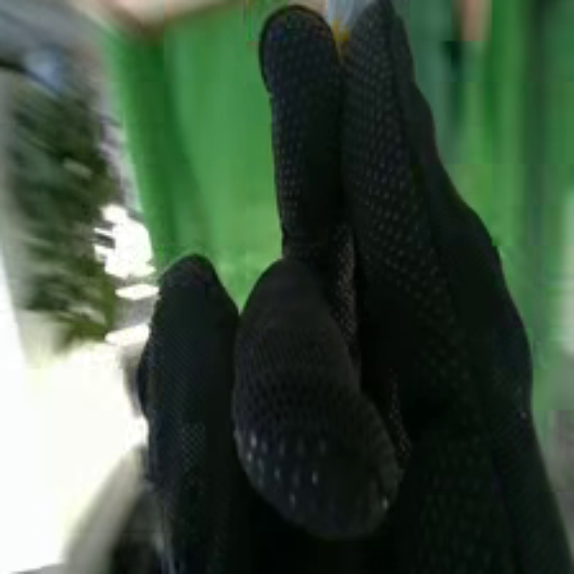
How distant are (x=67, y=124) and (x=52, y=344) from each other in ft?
3.366

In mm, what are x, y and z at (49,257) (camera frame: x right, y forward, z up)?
(-1982, 2364, 129)

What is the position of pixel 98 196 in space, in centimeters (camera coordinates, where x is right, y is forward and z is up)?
(-159.5, 239.1, 41.8)

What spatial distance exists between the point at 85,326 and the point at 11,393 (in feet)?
1.725

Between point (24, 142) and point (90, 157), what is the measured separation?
45.0 cm

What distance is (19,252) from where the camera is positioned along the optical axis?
2.296 meters

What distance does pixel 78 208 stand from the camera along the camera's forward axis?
7.774 feet

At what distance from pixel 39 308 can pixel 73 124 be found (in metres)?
0.901

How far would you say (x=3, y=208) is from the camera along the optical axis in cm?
219.8

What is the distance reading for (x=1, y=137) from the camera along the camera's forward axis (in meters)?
2.180

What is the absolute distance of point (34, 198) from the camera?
2.286m

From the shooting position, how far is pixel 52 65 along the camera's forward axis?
2178 millimetres

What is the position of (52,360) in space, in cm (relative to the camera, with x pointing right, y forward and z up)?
(-197.1, 237.7, -34.9)

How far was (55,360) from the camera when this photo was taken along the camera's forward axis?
7.850ft

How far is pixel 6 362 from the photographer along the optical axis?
2.155 meters

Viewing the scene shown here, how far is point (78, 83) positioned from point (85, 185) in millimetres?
444

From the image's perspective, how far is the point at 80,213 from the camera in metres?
2.378
